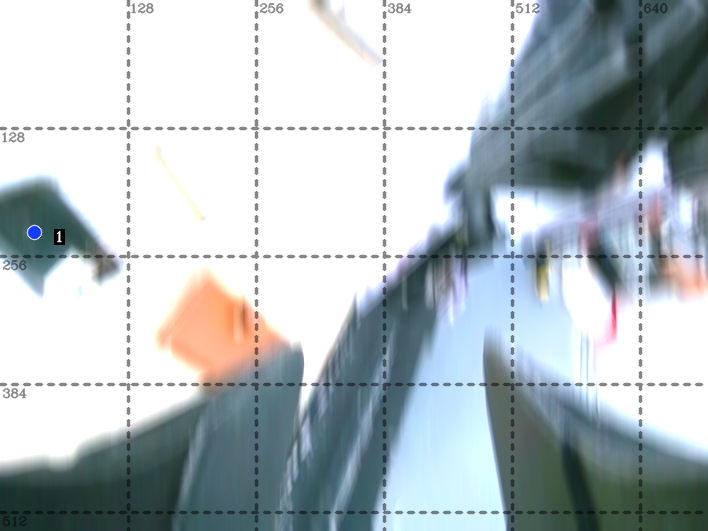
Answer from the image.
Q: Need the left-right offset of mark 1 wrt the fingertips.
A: left 0.241 m
